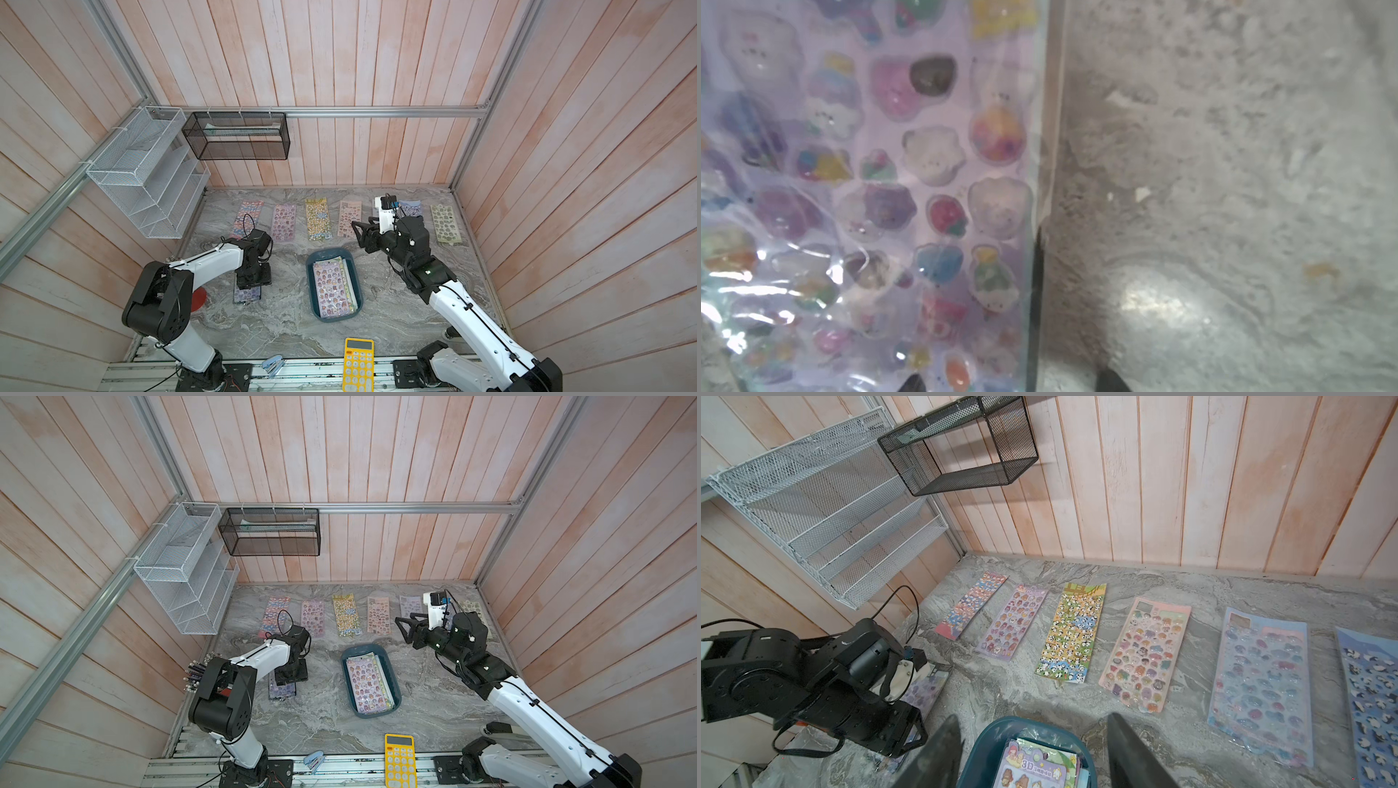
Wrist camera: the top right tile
- Vertical TCP aim correction toward the lilac sheet near (x=868, y=172) (wrist cam): up
- forward reach from fingertips to the lilac sheet near (x=868, y=172): 1.0 cm
- the lilac sheet near (x=868, y=172) lateral offset from jaws: left by 3.6 cm
